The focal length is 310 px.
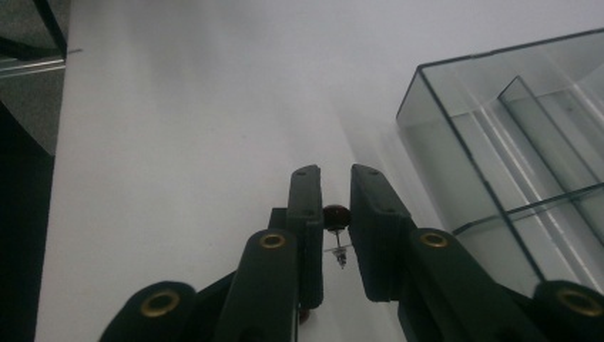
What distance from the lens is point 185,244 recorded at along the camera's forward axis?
13.2cm

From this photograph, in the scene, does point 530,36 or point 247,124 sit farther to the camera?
point 530,36

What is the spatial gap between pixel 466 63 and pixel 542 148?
0.074 m

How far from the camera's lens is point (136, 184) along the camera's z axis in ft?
0.471

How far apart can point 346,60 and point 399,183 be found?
82mm

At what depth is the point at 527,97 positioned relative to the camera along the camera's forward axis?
16.3cm

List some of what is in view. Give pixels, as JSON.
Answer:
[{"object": "small earring stud", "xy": [338, 214]}]

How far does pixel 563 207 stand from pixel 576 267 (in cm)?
2.6

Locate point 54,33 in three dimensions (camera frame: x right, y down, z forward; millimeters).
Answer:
(-271, -150, 337)

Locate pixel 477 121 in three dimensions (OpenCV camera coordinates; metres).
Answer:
(0.095, -0.026, 0.166)

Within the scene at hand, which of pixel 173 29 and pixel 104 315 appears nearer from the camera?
pixel 104 315

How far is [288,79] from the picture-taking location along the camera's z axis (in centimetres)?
17.6

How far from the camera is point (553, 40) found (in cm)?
13.1

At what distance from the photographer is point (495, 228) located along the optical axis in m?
0.102

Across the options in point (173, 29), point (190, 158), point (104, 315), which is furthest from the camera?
point (173, 29)

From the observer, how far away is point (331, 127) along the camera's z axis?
0.533 feet

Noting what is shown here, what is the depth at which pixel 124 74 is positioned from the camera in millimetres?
173

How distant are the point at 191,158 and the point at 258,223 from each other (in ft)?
0.153
